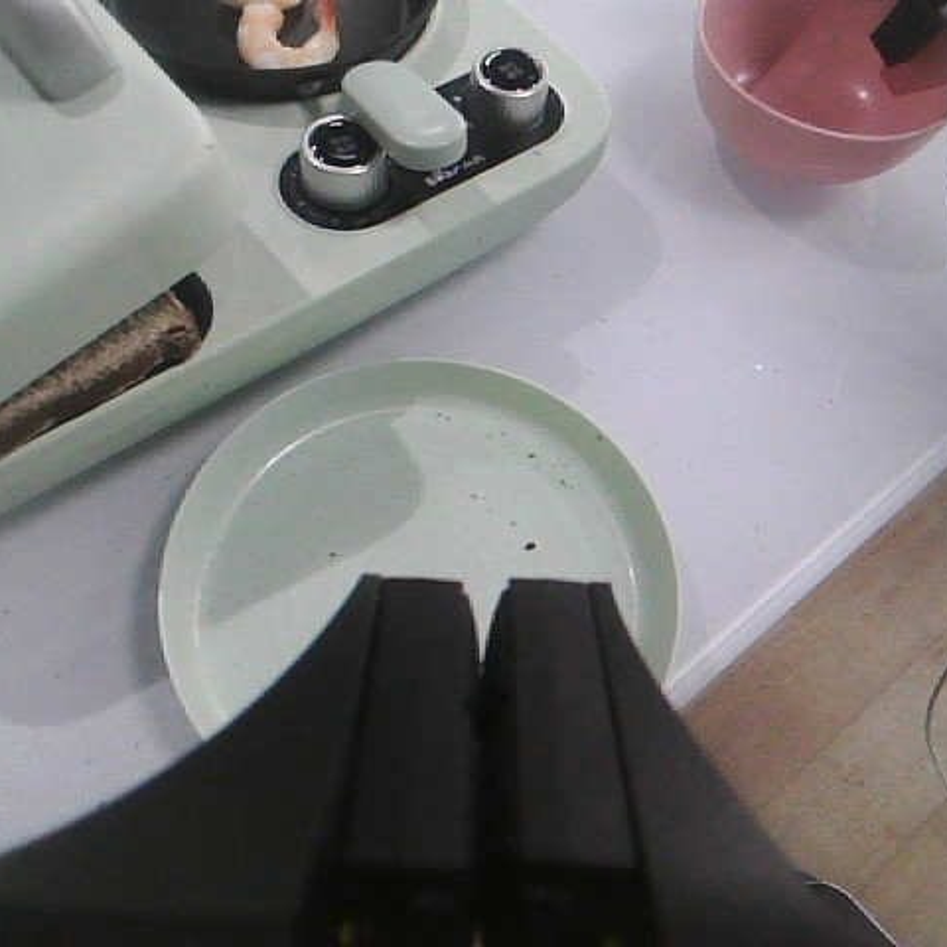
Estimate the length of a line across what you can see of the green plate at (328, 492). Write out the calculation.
Physical size ≈ 18.3 cm
Opposite edges: (163, 564), (657, 507)
Size in pixels = sqrt((657 - 163)^2 + (564 - 507)^2) = 497 px
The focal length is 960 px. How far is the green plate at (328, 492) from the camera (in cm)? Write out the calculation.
Distance = focal length * physical size / size in pixels = 960 * 18.3 / 497 = 35.3 cm
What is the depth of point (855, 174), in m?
0.48
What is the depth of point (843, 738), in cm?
117.4
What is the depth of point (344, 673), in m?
0.09
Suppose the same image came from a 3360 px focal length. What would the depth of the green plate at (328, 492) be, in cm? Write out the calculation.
Distance = focal length * physical size / size in pixels = 3360 * 18.3 / 497 = 123.7 cm
